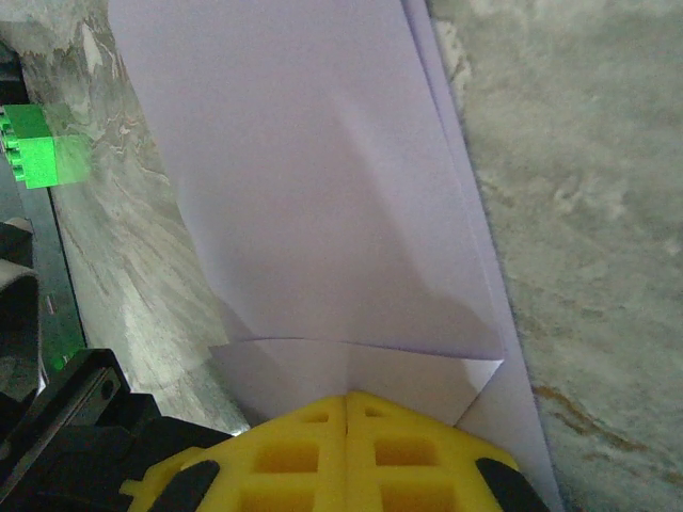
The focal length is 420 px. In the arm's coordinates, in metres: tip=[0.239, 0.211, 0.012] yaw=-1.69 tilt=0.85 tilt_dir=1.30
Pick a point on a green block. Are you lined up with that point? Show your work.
Green block: at (27, 139)
Where the gripper would land if lowered vertically: (354, 409)
Error right in the image ≈ -0.285 m
Error up in the image ≈ 0.053 m
Image right, in the arm's axes = (cos(yaw), sin(yaw)) = (cos(-1.69), sin(-1.69)) = (-0.119, -0.993)
Image up, in the arm's axes = (-sin(yaw), cos(yaw)) = (0.993, -0.119)
Move = error right × image right + error up × image up = -0.285 × (-0.119, -0.993) + 0.053 × (0.993, -0.119) = (0.087, 0.277) m
New position = tip + move = (0.239, 0.211) + (0.087, 0.277) = (0.326, 0.488) m
Length of the move = √(0.087² + 0.277²) = 0.290 m
Lined up (within 0.02 m)? 0.290 ≥ 0.02, so no
